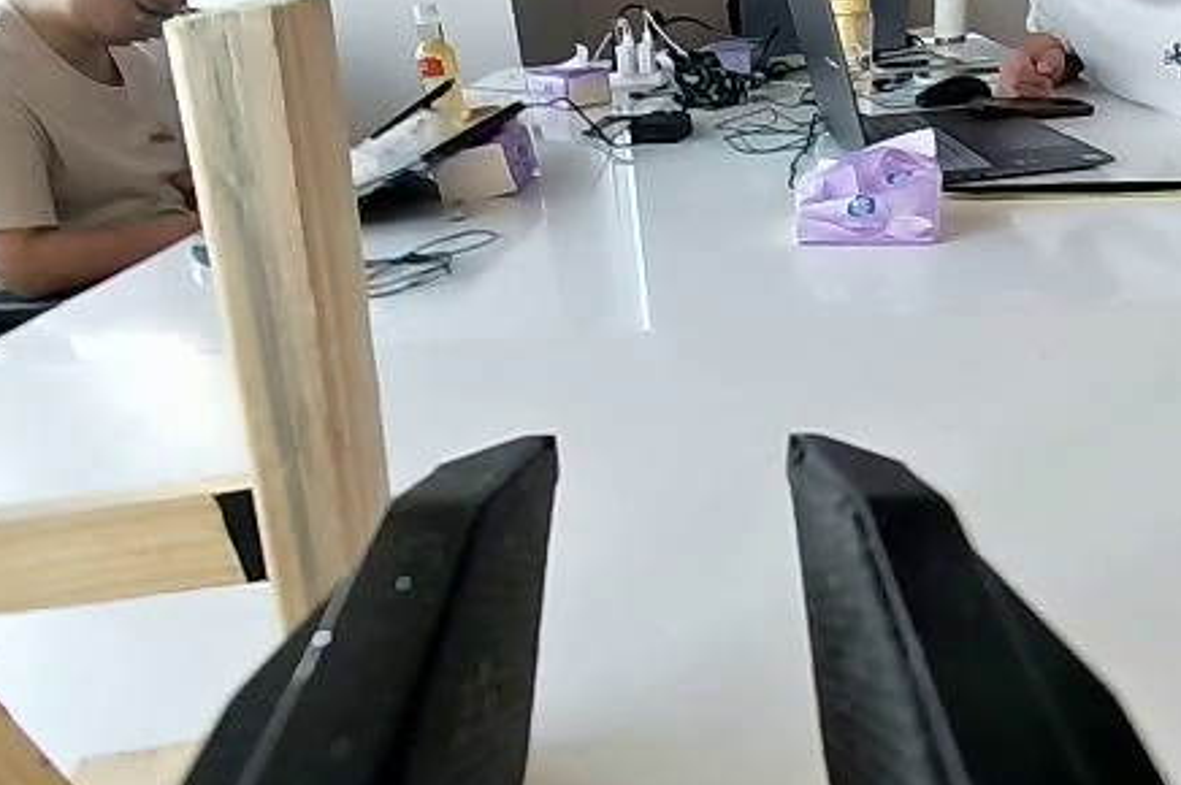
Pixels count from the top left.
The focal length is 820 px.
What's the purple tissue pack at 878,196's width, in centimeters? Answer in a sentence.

My estimate is 7.8 centimeters.

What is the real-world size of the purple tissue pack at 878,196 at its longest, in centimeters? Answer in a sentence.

I'd say 11.9 centimeters.

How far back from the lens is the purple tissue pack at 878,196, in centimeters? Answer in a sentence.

It's 67.3 centimeters away.

